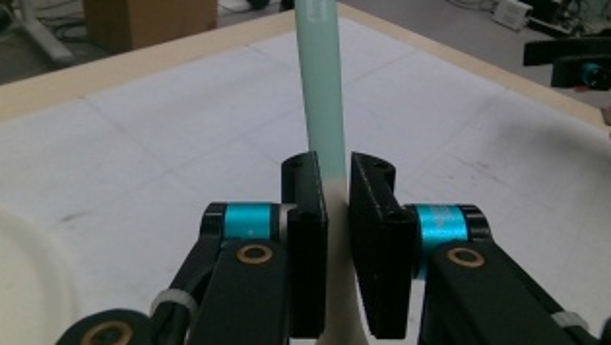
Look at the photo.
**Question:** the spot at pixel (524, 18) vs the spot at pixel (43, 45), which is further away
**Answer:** The spot at pixel (524, 18), it's more distant.

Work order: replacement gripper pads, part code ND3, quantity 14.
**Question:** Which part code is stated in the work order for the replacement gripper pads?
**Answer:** ND3

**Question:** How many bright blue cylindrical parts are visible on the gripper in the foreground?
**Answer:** There are two bright blue cylindrical parts on the gripper.

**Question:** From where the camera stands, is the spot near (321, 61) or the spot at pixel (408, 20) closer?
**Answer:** The spot near (321, 61) is nearer the lens.

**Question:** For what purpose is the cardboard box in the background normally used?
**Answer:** Storing or transporting items

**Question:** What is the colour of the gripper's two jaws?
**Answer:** Black

